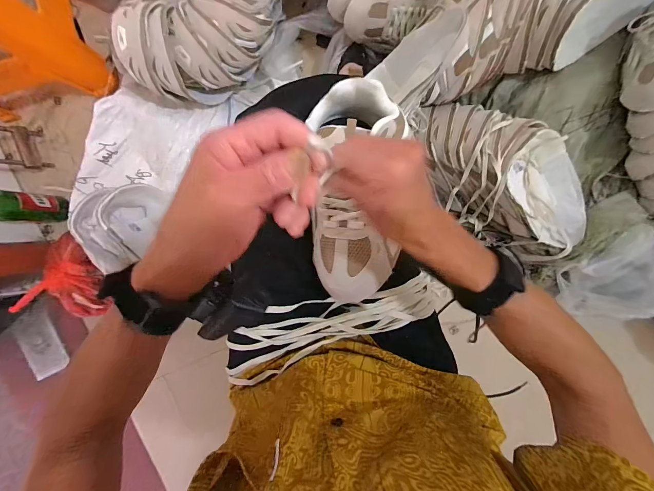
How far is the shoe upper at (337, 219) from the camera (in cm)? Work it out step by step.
Edge pixels: (355, 77), (367, 299)
True size: about 26.3 cm
Apparent size = sqrt((367 - 355)^2 + (299 - 77)^2) = 222 px
Focal length: about 290 px
Distance from the camera = focal length * true size / apparent size = 290 * 26.3 / 222 = 34.4 cm
